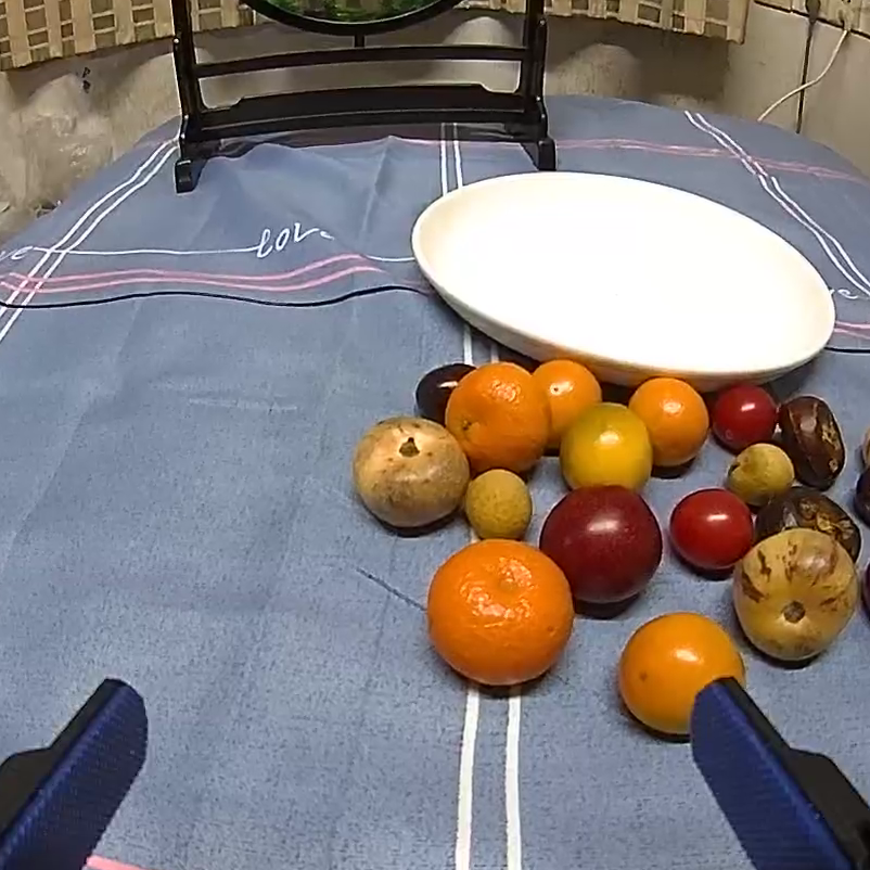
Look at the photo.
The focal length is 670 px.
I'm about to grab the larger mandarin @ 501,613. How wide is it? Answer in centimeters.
4.5 centimeters
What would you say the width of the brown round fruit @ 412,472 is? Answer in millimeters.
44 millimeters
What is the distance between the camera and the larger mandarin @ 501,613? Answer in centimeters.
18.9 centimeters
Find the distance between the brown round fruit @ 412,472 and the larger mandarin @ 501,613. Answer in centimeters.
7.2 centimeters
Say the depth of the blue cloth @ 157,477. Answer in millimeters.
275 millimeters
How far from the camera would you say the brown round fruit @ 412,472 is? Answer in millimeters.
241 millimeters
